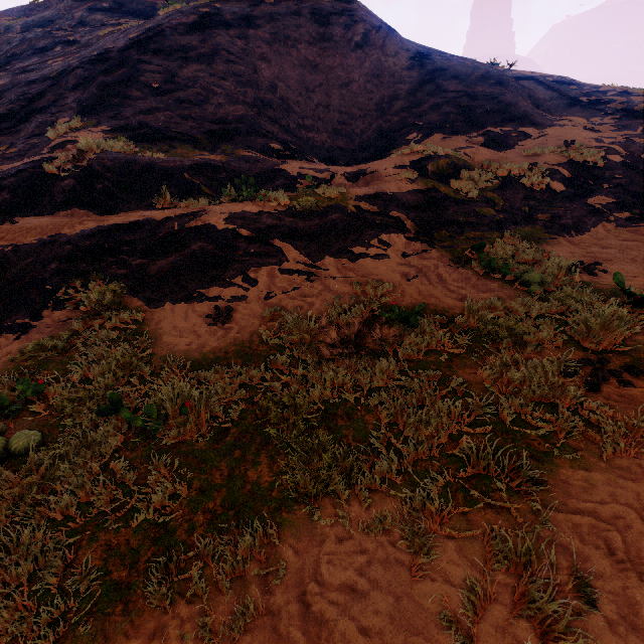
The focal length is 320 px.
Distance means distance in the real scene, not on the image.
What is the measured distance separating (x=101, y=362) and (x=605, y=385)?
18.3 ft

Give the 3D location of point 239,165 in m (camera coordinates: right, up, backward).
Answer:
(-2.37, 4.52, -9.30)

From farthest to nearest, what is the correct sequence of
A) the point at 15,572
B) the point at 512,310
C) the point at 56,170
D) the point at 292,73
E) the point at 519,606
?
the point at 292,73 > the point at 56,170 > the point at 512,310 > the point at 15,572 > the point at 519,606

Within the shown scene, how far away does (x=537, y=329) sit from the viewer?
14.3ft

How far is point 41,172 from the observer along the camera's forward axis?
772cm

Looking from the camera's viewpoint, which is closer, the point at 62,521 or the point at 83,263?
the point at 62,521

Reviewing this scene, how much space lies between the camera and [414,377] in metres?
3.54

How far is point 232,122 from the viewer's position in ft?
36.2

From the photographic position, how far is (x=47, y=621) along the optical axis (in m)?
1.79

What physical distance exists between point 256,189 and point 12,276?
4792 mm

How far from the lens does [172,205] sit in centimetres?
763

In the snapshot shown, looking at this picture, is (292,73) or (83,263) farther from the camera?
(292,73)

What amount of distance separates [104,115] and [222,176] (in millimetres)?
5316

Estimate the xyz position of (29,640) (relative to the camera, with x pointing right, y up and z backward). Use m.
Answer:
(-1.58, -1.72, -1.74)

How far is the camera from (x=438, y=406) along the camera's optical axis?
10.1 feet

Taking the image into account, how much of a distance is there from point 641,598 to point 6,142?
1578cm

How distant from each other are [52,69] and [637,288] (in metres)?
19.4

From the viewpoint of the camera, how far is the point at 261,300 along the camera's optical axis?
213 inches

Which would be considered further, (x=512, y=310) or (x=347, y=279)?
(x=347, y=279)

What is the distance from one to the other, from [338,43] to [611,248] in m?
14.2

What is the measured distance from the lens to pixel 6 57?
16.5 meters

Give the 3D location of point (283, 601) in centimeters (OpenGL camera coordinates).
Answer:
(-22, -156, -179)

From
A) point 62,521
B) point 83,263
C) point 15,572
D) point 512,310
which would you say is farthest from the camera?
point 83,263
